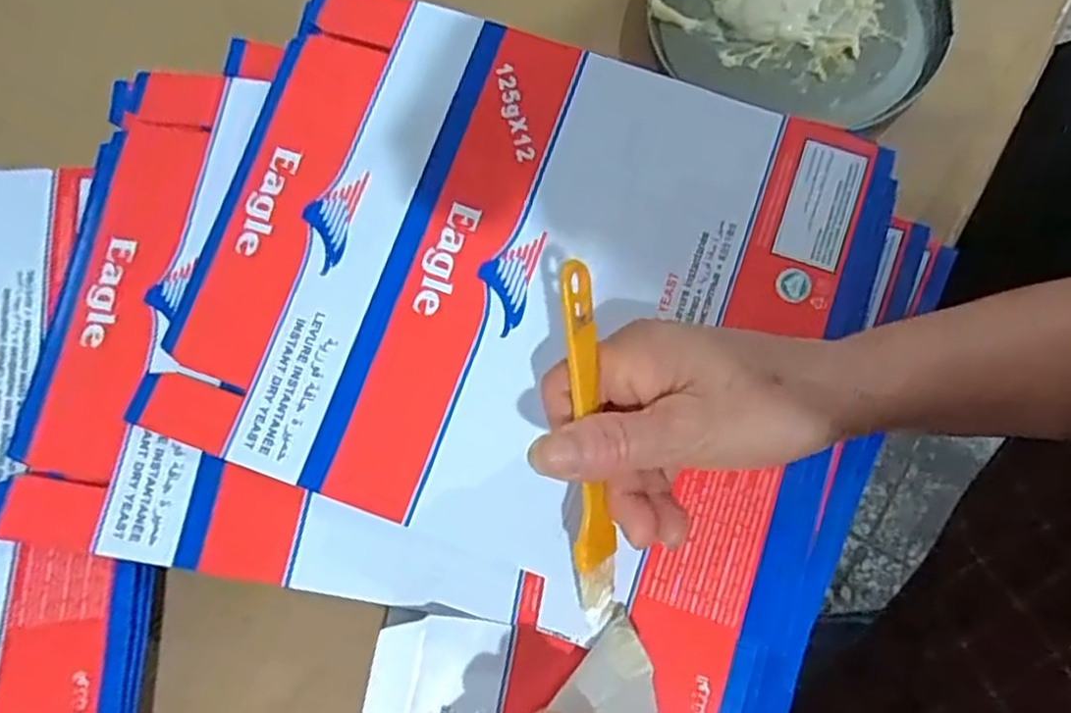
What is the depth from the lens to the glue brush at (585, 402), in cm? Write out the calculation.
Edges: (581, 262), (597, 613)
Actual size across the view ≈ 12.9 cm
Size in pixels = √((597 − 581)² + (613 − 262)²) = 351 px
Focal length ≈ 750 px
Distance = focal length × actual size / size in pixels = 750 × 12.9 / 351 = 27.6 cm
